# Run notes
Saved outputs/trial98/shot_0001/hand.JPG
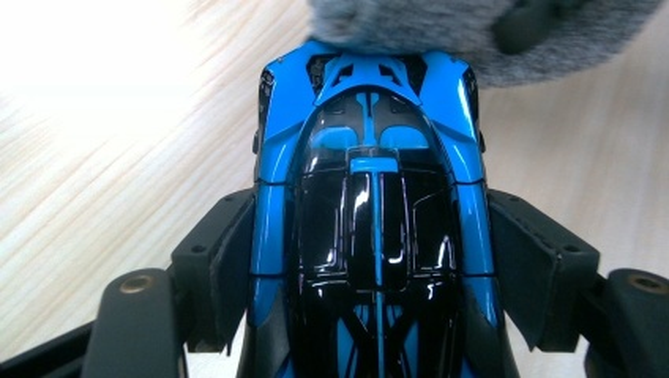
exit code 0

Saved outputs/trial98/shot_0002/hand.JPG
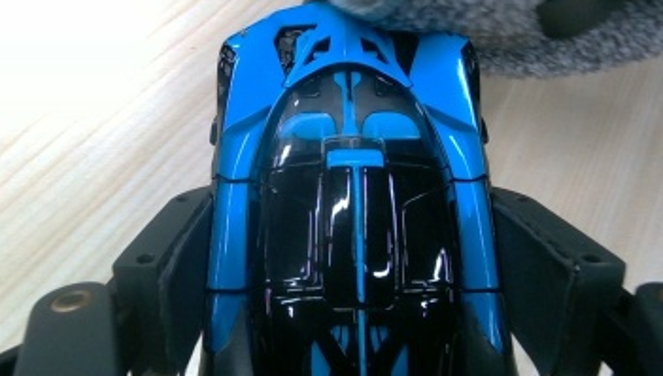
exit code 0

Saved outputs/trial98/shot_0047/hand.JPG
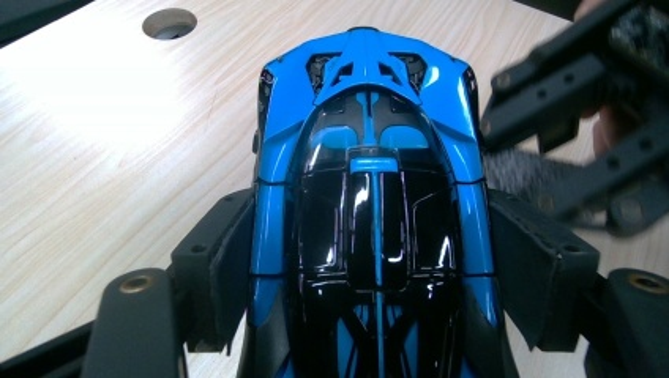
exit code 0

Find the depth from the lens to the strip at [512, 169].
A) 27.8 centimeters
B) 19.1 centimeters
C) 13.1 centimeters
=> C
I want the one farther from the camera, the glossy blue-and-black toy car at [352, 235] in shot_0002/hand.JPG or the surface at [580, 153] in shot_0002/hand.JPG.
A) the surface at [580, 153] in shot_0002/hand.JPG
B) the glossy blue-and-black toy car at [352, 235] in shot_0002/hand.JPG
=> A
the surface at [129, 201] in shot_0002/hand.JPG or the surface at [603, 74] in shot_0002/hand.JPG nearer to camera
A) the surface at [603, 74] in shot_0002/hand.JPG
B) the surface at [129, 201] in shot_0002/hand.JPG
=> B
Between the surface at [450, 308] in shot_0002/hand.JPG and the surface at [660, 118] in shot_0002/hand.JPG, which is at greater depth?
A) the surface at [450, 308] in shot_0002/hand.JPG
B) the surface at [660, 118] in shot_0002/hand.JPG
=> B
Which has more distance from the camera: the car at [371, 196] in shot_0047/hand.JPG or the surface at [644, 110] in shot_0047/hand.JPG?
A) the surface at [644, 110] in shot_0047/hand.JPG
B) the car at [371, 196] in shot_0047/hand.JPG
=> A
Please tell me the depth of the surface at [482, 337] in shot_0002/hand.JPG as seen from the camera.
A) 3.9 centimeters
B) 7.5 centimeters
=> B
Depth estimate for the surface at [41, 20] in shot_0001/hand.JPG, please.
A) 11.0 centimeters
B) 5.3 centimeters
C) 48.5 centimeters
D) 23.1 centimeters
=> D
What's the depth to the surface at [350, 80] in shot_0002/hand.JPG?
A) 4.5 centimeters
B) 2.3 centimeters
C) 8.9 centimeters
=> C
